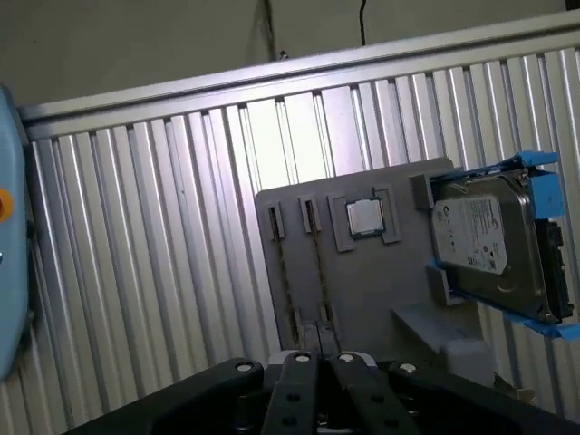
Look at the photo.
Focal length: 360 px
Can you tell how far pixel (87,410) is from the camera?
A) 37.2 centimeters
B) 74.5 centimeters
A)
Can you tell how far pixel (215,356) is from the camera?
A) 72.4 centimeters
B) 37.2 centimeters
C) 140.8 centimeters
B)
Can you tell how far pixel (360,233) is from the camera?
A) 71.8 centimeters
B) 35.7 centimeters
B)
Can you tell how far pixel (271,220) is from the camera?
A) 77.9 centimeters
B) 34.5 centimeters
C) 117.1 centimeters
D) 51.9 centimeters
B)
Can you tell how far pixel (445,342) is from the camera?
A) 48.3 centimeters
B) 24.6 centimeters
B)
Can you tell how far pixel (459,253) is from the camera?
A) 7.2 centimeters
B) 19.2 centimeters
C) 31.3 centimeters
D) 11.8 centimeters
C)
Tell me the distance between pixel (215,356) and pixel (360,233).
A) 19.7 centimeters
B) 10.9 centimeters
C) 6.1 centimeters
A)
Guess how far pixel (517,189) is from the lens.
A) 45.2 centimeters
B) 22.7 centimeters
C) 90.1 centimeters
B)
